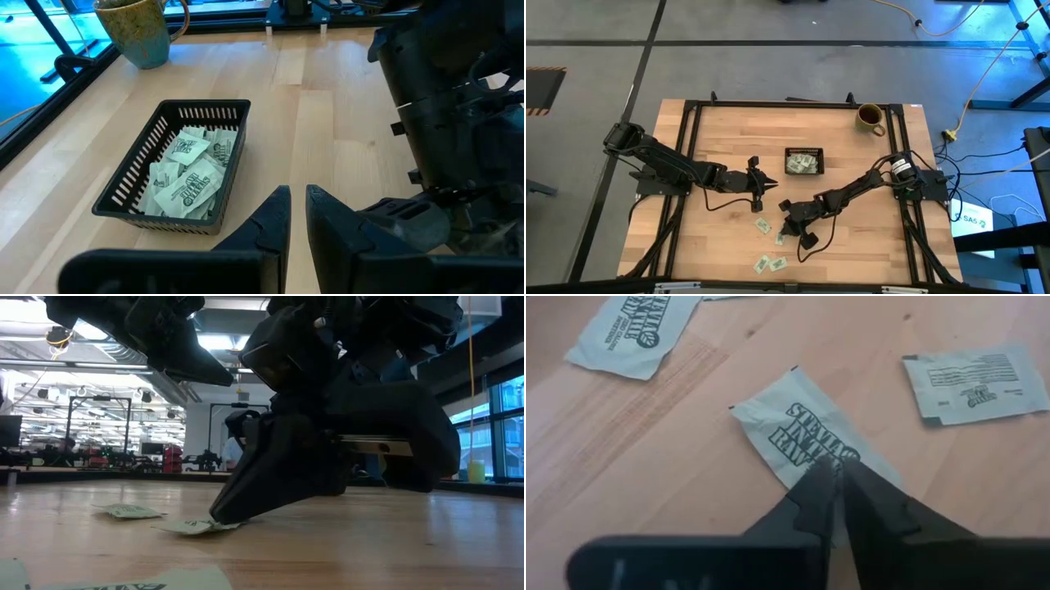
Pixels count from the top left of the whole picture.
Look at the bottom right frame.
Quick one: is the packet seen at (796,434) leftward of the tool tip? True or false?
true
